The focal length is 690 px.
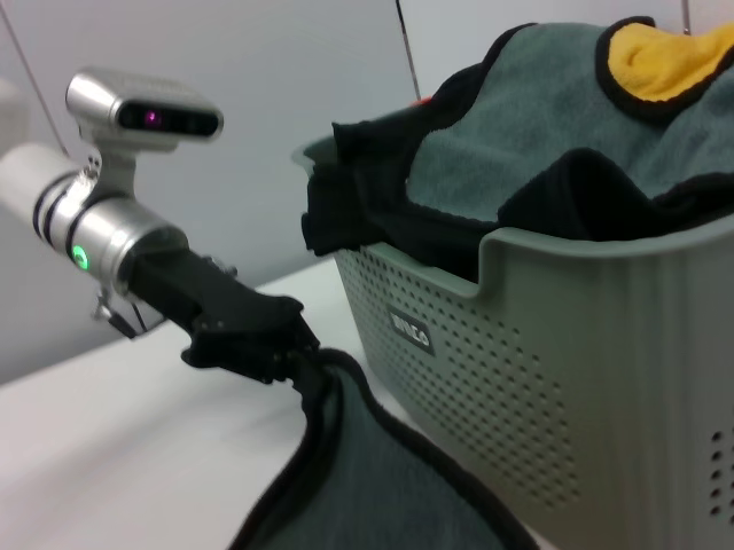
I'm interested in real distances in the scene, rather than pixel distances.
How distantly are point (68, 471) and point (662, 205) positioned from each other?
1.553 feet

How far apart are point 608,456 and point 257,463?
0.280 m

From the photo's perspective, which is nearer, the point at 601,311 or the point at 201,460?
the point at 601,311

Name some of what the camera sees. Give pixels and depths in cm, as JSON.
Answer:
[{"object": "storage box", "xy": [551, 379], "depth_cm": 30.9}]

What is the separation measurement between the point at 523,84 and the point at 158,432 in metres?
0.388

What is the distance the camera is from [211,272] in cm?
47.3

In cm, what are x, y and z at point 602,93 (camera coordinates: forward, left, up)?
(42.4, -13.8, 11.1)

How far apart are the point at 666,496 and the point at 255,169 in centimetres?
61.3

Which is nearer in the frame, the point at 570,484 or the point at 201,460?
the point at 570,484

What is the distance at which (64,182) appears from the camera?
1.564ft

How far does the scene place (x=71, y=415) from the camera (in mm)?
627

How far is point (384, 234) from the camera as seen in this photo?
1.327ft

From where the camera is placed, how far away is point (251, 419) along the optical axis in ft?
1.822

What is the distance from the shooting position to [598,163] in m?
0.268

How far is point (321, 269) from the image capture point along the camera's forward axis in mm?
829

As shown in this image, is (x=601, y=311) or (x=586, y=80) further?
(x=586, y=80)

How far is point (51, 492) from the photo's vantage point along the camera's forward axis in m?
0.521

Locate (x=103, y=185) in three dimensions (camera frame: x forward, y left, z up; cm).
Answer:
(47.4, 18.3, 6.2)
